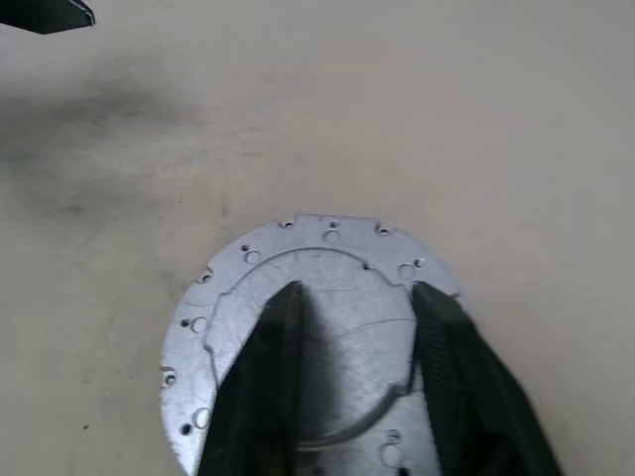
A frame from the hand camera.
Q: How far is the spot at (246,103) from where the picture was taken, in meters? Return JSON.
A: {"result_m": 0.214}
Q: How far is the spot at (79,202) from where the picture was taken, in meters? Return JSON.
A: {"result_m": 0.187}
Q: How far is the spot at (107,439) from where the picture was taken, in meters? Return JSON.
A: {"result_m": 0.123}
Q: How far is the spot at (275,322) from where the picture was taken, in meters? Return JSON.
A: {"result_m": 0.084}
Q: How far is the spot at (272,377) from where the picture was taken, in meters? Return JSON.
A: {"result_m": 0.071}
Q: How far is the spot at (219,347) from where the picture was taken, in meters? Return JSON.
A: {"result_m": 0.100}
Q: Depth of the spot at (185,337) from the viewer, in meters? Return JSON.
A: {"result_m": 0.103}
